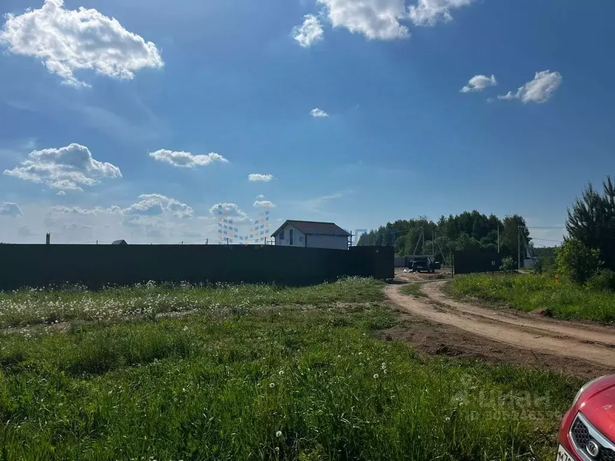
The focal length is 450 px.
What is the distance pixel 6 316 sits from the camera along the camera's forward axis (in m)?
11.1

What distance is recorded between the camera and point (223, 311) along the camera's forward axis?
11.9 metres

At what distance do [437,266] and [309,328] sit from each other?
35365 mm

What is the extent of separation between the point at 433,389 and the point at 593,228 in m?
18.5

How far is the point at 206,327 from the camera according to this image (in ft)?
30.2

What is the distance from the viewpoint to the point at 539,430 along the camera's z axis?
3678mm

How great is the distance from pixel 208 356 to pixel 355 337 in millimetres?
2842

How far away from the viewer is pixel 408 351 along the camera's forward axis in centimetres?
718

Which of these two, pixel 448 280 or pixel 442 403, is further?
pixel 448 280

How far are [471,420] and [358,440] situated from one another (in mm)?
905

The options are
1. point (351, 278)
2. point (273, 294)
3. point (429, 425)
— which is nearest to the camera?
point (429, 425)

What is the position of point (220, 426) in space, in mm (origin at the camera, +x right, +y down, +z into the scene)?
(-697, 1576, 3621)

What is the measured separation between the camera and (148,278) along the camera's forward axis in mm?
20703

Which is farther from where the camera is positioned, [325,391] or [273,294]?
[273,294]

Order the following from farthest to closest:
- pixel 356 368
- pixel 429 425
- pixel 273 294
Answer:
pixel 273 294, pixel 356 368, pixel 429 425

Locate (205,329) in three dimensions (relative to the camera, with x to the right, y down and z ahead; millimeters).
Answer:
(-2030, 1970, 8984)

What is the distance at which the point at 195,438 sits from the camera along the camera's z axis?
11.5ft

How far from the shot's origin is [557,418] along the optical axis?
13.4 feet

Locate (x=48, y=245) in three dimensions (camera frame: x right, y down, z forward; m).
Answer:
(-10.90, 0.65, 19.00)

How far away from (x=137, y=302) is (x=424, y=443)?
37.4ft

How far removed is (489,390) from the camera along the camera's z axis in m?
4.73

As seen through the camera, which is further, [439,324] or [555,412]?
[439,324]

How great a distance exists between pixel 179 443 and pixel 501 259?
42330 mm
